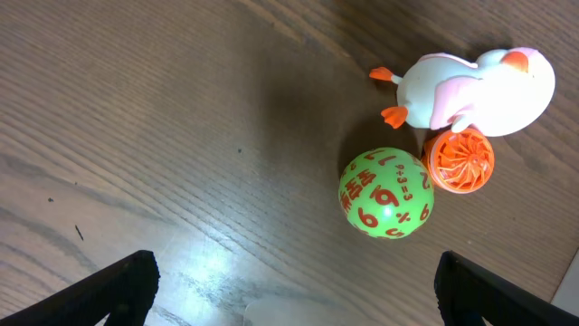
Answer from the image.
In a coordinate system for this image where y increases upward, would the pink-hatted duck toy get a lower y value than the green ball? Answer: no
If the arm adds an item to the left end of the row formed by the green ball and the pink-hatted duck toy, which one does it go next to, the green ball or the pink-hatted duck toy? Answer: the green ball
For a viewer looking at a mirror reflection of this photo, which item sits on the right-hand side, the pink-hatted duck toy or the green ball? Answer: the green ball
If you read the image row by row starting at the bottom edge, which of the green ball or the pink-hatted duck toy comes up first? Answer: the green ball
